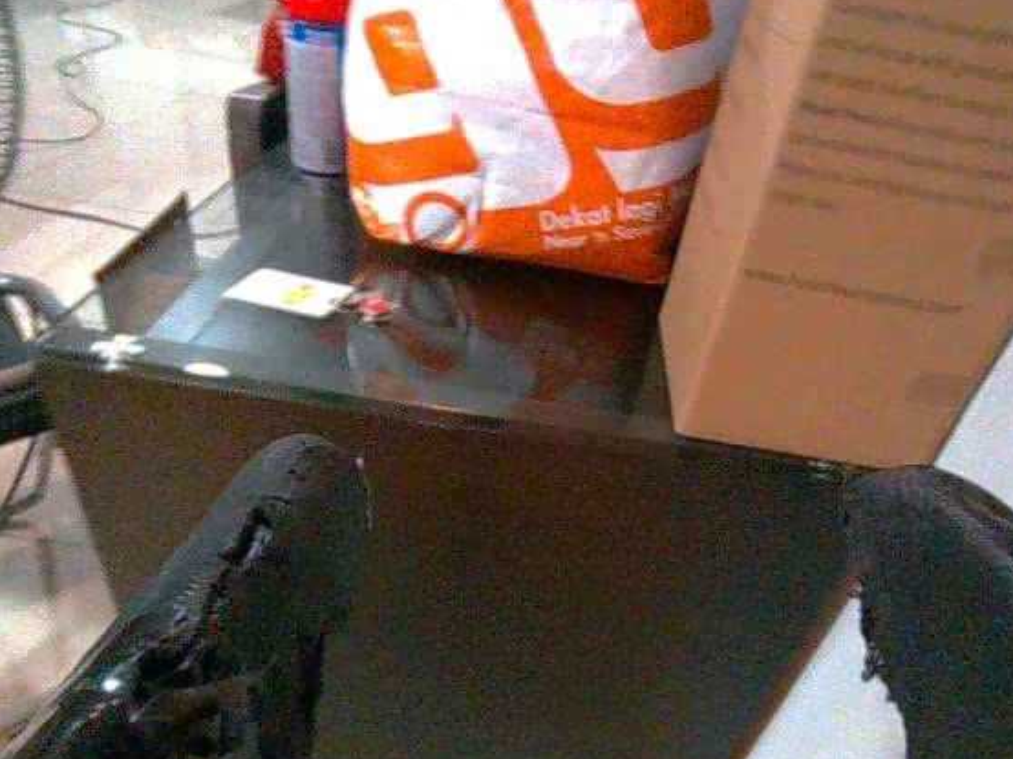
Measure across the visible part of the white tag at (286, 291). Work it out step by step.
Actual size ≈ 7.9 cm
Opposite edges: (239, 281), (339, 303)
Apparent size = √((339 - 239)² + (303 - 281)²) = 102 px
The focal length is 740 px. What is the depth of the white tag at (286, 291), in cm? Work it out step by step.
Distance from the camera = focal length × actual size / apparent size = 740 × 7.9 / 102 = 57.3 cm
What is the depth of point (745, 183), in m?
0.384
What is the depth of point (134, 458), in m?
0.484
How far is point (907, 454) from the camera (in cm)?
45.4
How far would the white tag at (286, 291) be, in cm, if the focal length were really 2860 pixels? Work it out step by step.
Distance from the camera = focal length × actual size / apparent size = 2860 × 7.9 / 102 = 221.5 cm
